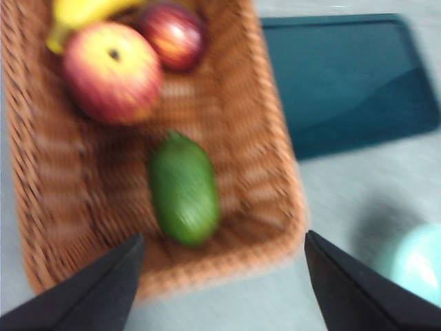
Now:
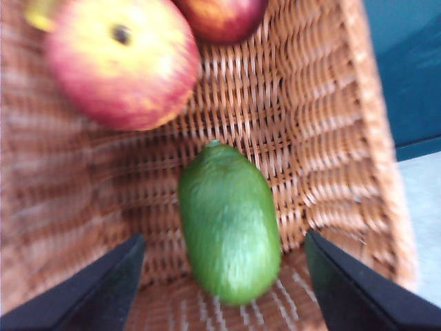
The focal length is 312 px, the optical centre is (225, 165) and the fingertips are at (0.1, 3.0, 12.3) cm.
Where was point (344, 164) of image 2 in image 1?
[259, 153]
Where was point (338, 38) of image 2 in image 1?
[251, 70]
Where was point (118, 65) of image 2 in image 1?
[111, 72]
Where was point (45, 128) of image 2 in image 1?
[52, 120]
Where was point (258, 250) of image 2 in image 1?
[204, 201]
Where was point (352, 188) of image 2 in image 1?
[266, 169]
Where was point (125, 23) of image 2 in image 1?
[117, 48]
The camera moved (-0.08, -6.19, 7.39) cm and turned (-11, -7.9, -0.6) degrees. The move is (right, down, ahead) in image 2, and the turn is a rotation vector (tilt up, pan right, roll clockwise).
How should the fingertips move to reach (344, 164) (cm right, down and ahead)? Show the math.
Same point in image 1: (259, 153)
Lens distortion: small
With the camera's turn undone = (259, 153) rotated by (11, 7.9, 0.6) degrees = (306, 91)
Shift in y = 91 - 164 = -73 px
Pixels from centre = 91 - 165 = -74 px
Depth = (focal length × move down - pixels from centre × move ahead) / shift = (312 × (-6.19) - (-74) × 7.39) / (-73) = (-1931.28 - (-546.86)) / (-73) = -1384.42 / (-73) = 19.0 cm
Right of the camera = (x - centre x) × depth / focal length = (344 - 225) × 19.0 / 312 = 7.2 cm
Down from the camera = (y - centre y) × depth / focal length = (164 - 165) × 19.0 / 312 = -0.1 cm
From the fingertips = (right, down, depth) - fingertips = (7.2, -0.1, 19.0) - (0.1, 3.0, 12.3) = (7.1, -3.1, 6.7) cm
Between the fingers? no
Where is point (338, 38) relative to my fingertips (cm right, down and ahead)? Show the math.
Same point in image 1: (251, 70)
Lens distortion: small
With the camera's turn undone = (251, 70) rotated by (11, 7.9, 0.6) degrees = (301, -3)
Shift in y = -3 - 38 = -41 px
Pixels from centre = -3 - 165 = -168 px
Depth = (focal length × move down - pixels from centre × move ahead) / shift = (312 × (-6.19) - (-168) × 7.39) / (-41) = (-1931.28 - (-1241.52)) / (-41) = -689.76 / (-41) = 16.8 cm
Right of the camera = (x - centre x) × depth / focal length = (338 - 225) × 16.8 / 312 = 6.1 cm
Down from the camera = (y - centre y) × depth / focal length = (38 - 165) × 16.8 / 312 = -6.8 cm
From the fingertips = (right, down, depth) - fingertips = (6.1, -6.8, 16.8) - (0.1, 3.0, 12.3) = (6.0, -9.8, 4.5) cm
Between the fingers? no
